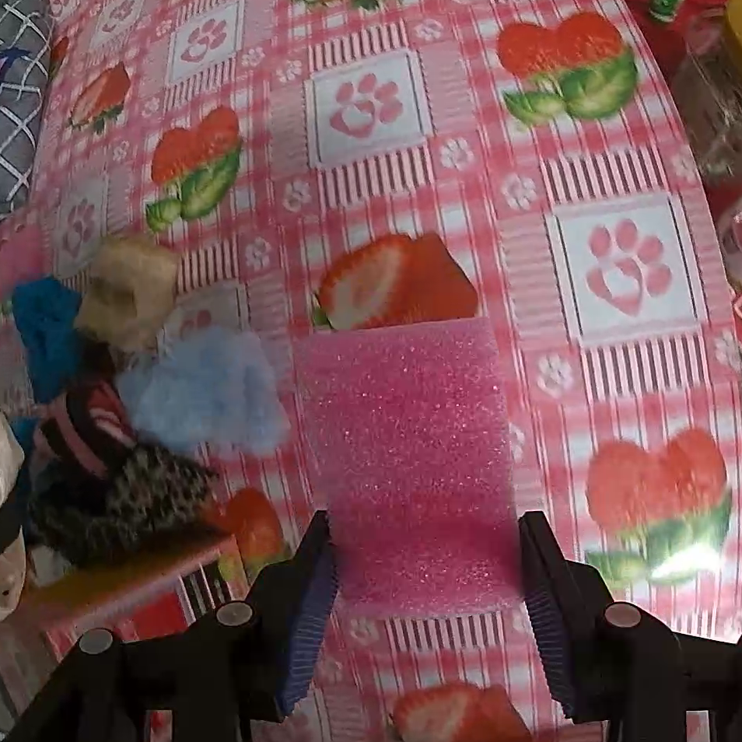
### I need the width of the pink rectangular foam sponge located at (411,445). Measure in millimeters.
45

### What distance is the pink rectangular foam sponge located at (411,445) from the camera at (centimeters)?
10

